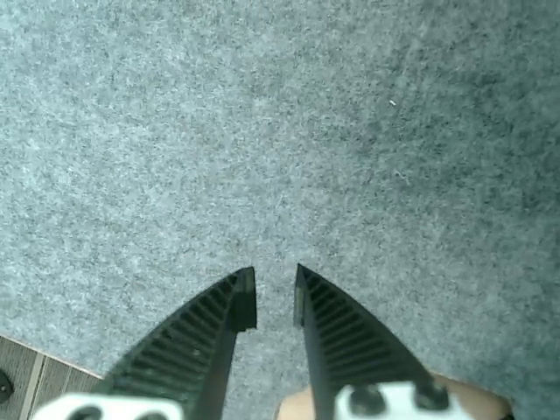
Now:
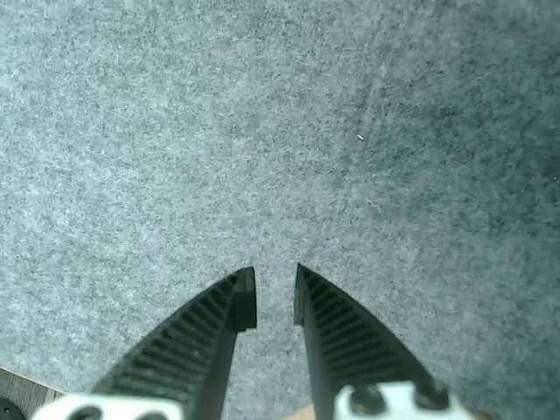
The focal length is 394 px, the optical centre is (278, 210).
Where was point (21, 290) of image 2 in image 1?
[17, 251]
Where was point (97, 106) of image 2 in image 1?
[106, 55]
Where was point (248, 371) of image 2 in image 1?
[257, 346]
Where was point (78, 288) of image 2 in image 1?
[79, 252]
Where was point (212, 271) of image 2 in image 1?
[223, 240]
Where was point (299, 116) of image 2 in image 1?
[328, 77]
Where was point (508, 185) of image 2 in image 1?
[546, 162]
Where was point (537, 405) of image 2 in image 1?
[554, 391]
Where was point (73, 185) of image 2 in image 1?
[77, 141]
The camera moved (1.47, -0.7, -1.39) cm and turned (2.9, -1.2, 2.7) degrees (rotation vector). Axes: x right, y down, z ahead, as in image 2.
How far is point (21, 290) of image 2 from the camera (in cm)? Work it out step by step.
In image 1: (17, 251)
Lens distortion: small
Corrected for the turn = (17, 251) rotated by (-2.9, 1.2, -2.7) degrees = (30, 283)
Parallax in x = 30 - 21 = 9 px, too small to triangulate
Estimated depth ~ 25.6 cm
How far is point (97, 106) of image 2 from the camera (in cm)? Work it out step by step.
In image 1: (106, 55)
Lens distortion: small
Corrected for the turn = (106, 55) rotated by (-2.9, 1.2, -2.7) degrees = (112, 87)
Parallax in y = 87 - 106 = -19 px
Pixels from centre = 87 - 210 = -123 px
Depth = (focal length * move down - pixels from centre * move ahead) / parallax = (394 * (-0.7) - (-123) * (-1.39)) / (-19) = (-275.8 - 170.97) / (-19) = -446.77 / (-19) = 23.5 cm
